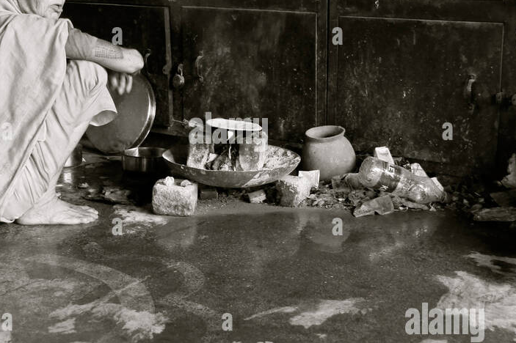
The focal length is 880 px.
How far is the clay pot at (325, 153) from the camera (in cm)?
439.1
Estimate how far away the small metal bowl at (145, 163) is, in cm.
452.0
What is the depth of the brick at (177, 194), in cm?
400.4
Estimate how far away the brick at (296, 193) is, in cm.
415.6
